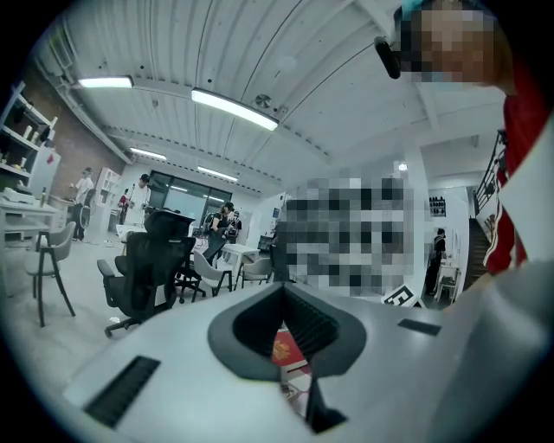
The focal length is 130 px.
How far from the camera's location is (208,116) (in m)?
1.823

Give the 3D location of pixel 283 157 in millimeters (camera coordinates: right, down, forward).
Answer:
(94, -1461, 2862)

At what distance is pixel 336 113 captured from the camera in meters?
1.471

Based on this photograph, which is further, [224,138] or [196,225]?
[196,225]

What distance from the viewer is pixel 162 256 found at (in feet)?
2.115

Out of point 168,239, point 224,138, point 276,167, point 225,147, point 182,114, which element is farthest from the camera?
point 276,167

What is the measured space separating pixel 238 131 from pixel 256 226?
11.357ft

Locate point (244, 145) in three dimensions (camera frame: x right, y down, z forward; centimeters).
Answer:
(-77.9, -165.4, 263.7)

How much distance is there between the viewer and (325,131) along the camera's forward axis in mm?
1863

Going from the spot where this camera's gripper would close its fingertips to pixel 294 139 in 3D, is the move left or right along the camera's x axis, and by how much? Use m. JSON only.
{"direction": "right", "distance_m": 0.254}

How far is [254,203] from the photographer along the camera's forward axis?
506.5cm

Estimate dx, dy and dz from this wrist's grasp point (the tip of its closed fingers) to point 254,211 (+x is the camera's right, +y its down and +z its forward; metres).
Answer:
(-0.966, -0.373, 4.921)

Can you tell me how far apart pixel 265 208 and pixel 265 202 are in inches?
9.77

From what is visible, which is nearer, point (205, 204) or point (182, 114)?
point (182, 114)

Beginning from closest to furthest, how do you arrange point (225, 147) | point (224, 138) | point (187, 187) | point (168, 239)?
1. point (168, 239)
2. point (224, 138)
3. point (225, 147)
4. point (187, 187)

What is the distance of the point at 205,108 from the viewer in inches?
64.55

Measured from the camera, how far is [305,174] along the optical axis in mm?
3430

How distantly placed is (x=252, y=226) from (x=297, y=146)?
11.488 feet

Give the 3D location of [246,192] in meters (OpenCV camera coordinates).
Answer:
(-1.297, -1.067, 4.959)

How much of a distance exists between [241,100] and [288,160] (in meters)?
1.700

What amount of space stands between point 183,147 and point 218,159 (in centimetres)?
103.4

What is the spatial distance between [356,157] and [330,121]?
884 mm

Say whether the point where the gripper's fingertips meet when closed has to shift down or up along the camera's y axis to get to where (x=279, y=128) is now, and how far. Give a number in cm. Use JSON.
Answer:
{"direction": "up", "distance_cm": 156.0}

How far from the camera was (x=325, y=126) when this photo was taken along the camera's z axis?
1.767 meters

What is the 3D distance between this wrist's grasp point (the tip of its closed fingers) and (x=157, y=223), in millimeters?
838

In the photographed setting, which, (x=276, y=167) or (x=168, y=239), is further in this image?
(x=276, y=167)

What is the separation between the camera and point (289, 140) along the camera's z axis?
200.6 centimetres
